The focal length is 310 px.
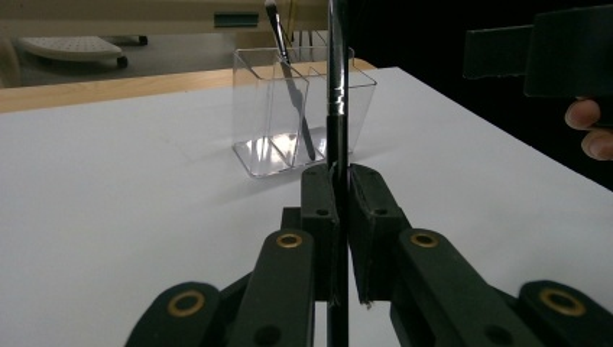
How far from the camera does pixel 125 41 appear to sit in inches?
74.74

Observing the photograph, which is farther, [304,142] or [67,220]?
[304,142]

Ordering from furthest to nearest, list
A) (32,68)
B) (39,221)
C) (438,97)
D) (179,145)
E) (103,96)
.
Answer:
(32,68) → (438,97) → (103,96) → (179,145) → (39,221)

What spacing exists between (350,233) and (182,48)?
2194 millimetres

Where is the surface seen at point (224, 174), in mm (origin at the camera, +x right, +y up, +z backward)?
(-76, -1, -296)

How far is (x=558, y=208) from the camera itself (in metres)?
0.346

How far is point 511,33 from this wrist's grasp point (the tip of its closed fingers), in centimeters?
13.5

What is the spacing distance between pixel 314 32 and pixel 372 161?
1661mm

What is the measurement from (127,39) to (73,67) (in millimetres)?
452

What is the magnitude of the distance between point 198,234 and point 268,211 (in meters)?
0.060

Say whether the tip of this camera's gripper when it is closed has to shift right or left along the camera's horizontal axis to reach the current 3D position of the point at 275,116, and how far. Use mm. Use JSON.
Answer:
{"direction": "left", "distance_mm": 36}

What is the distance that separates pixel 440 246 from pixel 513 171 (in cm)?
39.8

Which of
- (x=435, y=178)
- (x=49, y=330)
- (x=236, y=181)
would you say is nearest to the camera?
(x=49, y=330)

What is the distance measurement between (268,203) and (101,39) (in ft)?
5.994

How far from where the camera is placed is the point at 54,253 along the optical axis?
0.209 m

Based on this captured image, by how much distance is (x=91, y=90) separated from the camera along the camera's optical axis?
0.399m

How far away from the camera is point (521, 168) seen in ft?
1.309

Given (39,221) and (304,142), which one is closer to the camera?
(39,221)

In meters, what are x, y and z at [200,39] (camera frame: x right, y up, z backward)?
(-0.721, 0.913, -2.133)

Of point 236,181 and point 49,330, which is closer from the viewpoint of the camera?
point 49,330

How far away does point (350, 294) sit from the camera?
224mm

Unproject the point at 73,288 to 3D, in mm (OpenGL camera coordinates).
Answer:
(-145, -72, -194)

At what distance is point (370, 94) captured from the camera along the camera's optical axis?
30.9 centimetres

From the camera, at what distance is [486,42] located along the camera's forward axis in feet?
0.548

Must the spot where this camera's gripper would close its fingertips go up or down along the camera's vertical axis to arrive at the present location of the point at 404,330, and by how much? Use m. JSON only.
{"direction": "down", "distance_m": 0.028}

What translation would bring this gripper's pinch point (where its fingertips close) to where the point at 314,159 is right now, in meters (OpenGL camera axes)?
(-0.001, 0.021, -0.215)

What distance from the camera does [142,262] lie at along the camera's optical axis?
0.705 feet
